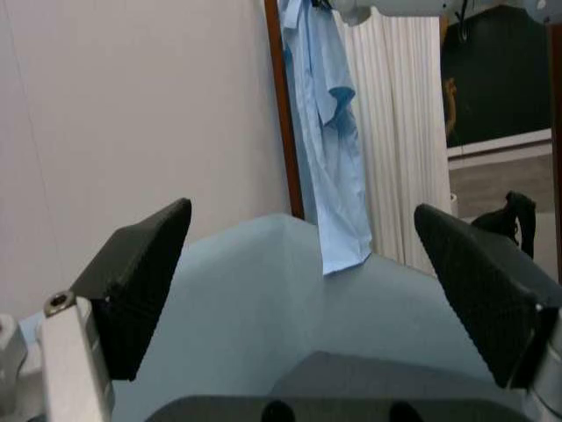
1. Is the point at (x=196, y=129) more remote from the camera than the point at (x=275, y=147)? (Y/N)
N
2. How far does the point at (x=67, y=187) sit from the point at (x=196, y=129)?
36.6 centimetres
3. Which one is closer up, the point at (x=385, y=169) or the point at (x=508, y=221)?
the point at (x=385, y=169)
